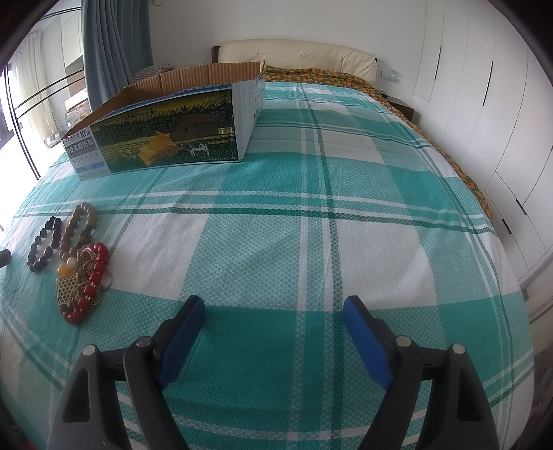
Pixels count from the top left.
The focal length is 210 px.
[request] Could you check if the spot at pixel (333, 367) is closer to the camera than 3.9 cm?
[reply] no
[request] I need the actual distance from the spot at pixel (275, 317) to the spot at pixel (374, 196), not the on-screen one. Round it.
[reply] around 14 cm
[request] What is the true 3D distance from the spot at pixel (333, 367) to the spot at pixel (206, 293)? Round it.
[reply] around 9 cm
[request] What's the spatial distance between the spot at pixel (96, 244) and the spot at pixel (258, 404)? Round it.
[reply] around 17 cm
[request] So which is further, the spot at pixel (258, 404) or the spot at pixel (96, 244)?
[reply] the spot at pixel (96, 244)
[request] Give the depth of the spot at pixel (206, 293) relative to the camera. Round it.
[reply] around 12 cm
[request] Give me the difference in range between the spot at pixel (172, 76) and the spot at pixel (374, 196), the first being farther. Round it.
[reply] around 9 cm
